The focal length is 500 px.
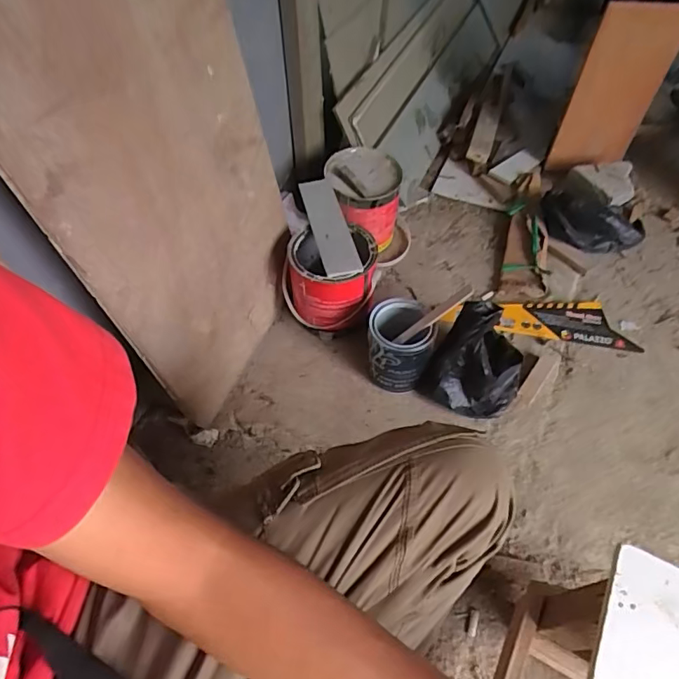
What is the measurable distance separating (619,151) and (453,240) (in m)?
0.458

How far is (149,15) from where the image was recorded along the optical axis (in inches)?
21.48

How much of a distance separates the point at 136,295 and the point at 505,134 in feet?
3.478

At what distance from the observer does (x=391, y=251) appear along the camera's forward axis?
42.48 inches

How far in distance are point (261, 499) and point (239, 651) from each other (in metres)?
0.121

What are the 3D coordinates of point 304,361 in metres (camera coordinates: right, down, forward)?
(-0.063, 0.040, 0.898)

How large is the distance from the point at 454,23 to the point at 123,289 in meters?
1.360

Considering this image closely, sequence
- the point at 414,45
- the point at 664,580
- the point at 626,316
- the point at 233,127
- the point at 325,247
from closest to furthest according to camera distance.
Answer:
the point at 664,580
the point at 233,127
the point at 325,247
the point at 626,316
the point at 414,45

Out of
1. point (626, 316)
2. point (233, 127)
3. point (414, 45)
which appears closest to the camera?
point (233, 127)

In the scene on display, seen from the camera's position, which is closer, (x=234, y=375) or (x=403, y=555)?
(x=403, y=555)

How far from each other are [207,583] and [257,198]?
2.012ft

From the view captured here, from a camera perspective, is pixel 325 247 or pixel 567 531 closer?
pixel 567 531

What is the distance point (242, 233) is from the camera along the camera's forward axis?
0.786m

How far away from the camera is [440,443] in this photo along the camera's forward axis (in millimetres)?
433

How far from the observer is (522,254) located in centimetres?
100.7

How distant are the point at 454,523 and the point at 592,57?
951mm

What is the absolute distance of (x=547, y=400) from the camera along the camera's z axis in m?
0.839

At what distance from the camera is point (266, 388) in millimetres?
868

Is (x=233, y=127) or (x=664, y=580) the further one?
(x=233, y=127)

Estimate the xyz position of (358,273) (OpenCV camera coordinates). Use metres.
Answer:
(0.030, -0.106, 0.812)

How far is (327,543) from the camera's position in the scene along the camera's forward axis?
0.403 meters

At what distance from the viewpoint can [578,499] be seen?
74.0 cm

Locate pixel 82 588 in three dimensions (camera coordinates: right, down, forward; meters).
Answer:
(-0.192, 0.186, 0.375)
